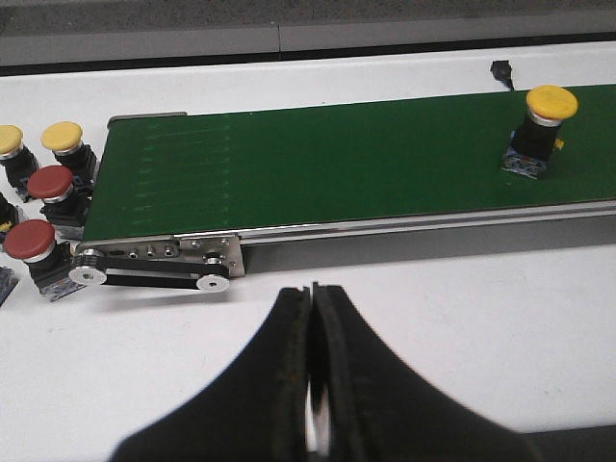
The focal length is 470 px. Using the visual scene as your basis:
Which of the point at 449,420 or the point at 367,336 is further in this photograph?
the point at 367,336

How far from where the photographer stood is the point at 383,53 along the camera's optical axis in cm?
65.6

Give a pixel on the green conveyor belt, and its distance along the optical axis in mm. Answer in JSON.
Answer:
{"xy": [318, 164], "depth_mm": 434}

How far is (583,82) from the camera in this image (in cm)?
60.5

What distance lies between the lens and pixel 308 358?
9.4 centimetres

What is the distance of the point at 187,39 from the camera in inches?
24.37

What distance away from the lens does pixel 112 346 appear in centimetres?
40.3

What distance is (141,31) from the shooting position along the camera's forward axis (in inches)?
23.73

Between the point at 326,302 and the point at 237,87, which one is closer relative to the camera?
the point at 326,302

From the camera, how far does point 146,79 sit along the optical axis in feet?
2.049

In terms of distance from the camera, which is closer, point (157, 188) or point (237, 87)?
point (157, 188)

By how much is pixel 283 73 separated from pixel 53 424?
0.466 metres

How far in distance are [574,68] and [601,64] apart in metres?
0.040

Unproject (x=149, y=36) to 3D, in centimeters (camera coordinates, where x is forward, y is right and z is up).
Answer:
(61.1, -20.4, 22.3)

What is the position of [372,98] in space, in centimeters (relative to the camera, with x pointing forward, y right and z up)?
(59.6, 8.1, 14.0)

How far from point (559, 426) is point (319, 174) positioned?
27.5 cm

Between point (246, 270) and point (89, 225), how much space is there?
141 mm

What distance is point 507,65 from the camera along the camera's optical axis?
2.010 feet
